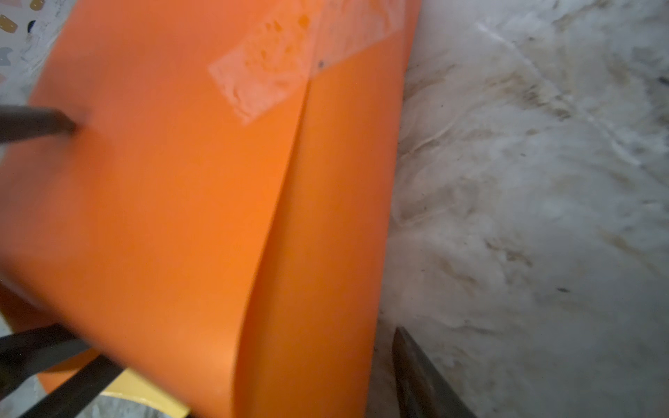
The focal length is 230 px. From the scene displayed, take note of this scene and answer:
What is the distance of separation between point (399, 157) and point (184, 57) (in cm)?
9.2

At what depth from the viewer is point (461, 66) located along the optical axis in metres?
0.115

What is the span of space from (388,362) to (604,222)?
0.093 meters

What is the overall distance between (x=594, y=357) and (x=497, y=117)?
0.290 feet

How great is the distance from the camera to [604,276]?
0.264ft

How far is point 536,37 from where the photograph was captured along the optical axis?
0.348 ft

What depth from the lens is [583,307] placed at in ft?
0.264

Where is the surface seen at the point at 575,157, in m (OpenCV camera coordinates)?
(0.096, -0.018, 0.091)

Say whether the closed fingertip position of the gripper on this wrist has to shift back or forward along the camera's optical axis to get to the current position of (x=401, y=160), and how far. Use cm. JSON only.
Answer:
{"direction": "forward", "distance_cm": 2.0}

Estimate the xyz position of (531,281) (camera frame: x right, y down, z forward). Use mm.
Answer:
(75, 26, 87)

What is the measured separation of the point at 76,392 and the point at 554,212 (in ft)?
0.569

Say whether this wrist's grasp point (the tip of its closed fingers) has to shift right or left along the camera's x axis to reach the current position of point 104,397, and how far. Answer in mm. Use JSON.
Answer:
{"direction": "left", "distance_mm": 143}

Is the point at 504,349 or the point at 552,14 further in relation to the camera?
the point at 552,14

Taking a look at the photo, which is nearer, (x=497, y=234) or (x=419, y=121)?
(x=497, y=234)

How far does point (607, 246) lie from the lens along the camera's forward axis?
82 millimetres

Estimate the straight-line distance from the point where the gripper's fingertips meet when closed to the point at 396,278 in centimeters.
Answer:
3.7

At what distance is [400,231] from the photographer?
4.23 inches

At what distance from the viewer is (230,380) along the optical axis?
43 mm

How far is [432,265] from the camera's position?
0.327 ft

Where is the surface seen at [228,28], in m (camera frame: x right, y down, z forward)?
(-0.024, -0.040, 0.056)

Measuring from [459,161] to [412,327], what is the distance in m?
0.071

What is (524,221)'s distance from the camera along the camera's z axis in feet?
0.302

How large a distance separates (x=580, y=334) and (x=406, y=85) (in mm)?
118

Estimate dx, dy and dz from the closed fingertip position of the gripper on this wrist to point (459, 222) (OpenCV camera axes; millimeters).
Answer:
(55, -45, 5)
